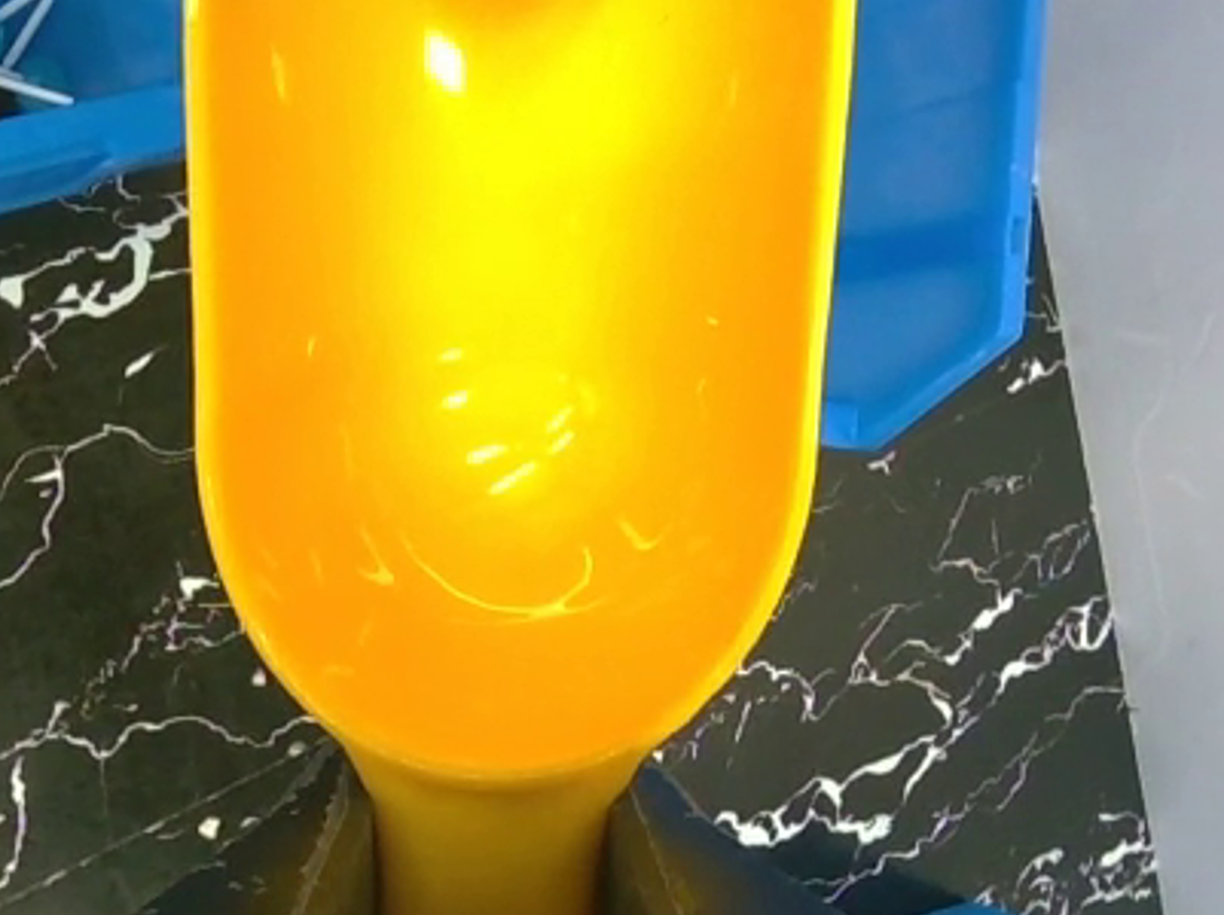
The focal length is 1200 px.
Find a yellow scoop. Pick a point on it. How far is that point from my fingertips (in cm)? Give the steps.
Where the fingertips would meet: pixel (489, 742), depth ≈ 14.9 cm
Yellow scoop: pixel (514, 208), depth ≈ 12.6 cm
Ahead = object depth − fingertip depth = 12.6 − 14.9 = -2.3 cm
Right of the fingertips ≈ 0.3 cm
Down from the fingertips ≈ -5.9 cm
Total distance = √(ahead² + right² + down²) = √((-2.3)² + 0.3² + (-5.9)²) = 6.3 cm
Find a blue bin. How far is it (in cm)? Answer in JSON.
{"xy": [929, 300], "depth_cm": 39.3}
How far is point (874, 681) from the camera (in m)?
0.52
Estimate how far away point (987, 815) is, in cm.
56.6
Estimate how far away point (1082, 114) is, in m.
0.52
